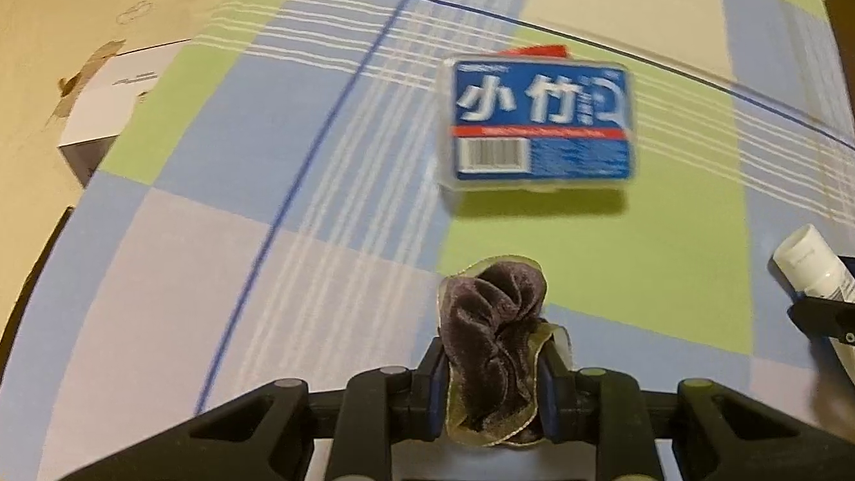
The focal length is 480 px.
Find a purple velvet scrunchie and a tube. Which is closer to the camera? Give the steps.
Purple velvet scrunchie: pixel (494, 327), depth ≈ 14.4 cm
Tube: pixel (810, 257), depth ≈ 20.1 cm
Depths: 14.4 < 20.1
Answer: purple velvet scrunchie
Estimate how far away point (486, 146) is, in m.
0.18
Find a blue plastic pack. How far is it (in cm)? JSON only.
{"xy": [538, 121], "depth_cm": 18.8}
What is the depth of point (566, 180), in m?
0.20
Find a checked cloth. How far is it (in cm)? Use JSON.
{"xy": [249, 275], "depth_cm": 18.2}
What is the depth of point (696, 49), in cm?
29.3
